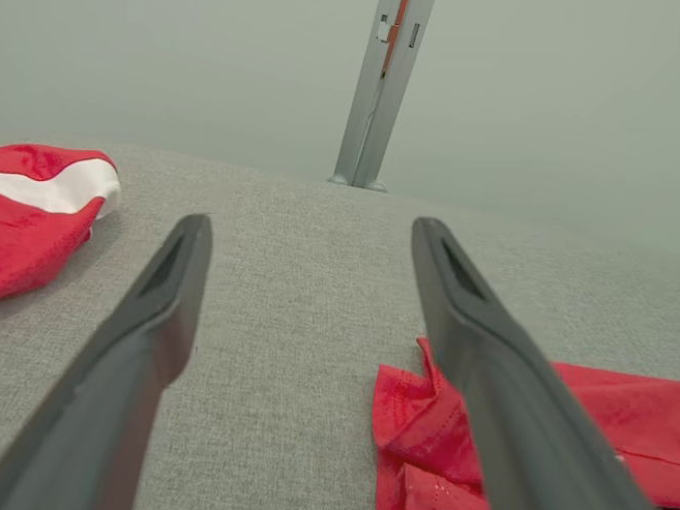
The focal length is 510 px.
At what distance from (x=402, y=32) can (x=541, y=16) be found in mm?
203

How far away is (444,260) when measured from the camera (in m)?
0.093

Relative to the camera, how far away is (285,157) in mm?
803

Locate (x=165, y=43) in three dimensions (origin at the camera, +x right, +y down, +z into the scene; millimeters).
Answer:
(-250, -303, 684)

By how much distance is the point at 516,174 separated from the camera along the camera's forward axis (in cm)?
86.9

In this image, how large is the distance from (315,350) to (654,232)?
90.6 centimetres

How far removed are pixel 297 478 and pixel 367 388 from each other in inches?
2.53

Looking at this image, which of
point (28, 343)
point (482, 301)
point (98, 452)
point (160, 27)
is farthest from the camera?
point (160, 27)

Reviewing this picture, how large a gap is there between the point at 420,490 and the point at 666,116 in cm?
86.5

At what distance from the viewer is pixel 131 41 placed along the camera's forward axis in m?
0.676

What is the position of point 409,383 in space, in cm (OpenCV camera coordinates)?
(3.5, 6.5, 26.9)

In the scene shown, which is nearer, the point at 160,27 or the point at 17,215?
the point at 17,215

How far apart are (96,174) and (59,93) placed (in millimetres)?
516

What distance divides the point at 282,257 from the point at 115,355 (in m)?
0.279

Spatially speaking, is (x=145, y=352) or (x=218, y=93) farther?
(x=218, y=93)

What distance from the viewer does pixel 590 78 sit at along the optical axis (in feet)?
2.589

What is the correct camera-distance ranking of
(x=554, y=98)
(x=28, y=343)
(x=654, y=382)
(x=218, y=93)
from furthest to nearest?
(x=554, y=98), (x=218, y=93), (x=654, y=382), (x=28, y=343)

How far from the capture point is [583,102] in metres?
0.811

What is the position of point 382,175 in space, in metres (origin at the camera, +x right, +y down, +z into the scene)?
(0.069, -0.133, 0.841)

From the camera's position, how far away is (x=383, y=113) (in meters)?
0.782

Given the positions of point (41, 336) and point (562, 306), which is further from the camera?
point (562, 306)

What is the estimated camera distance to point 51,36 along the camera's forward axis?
0.657 m

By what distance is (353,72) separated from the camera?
74.2 centimetres
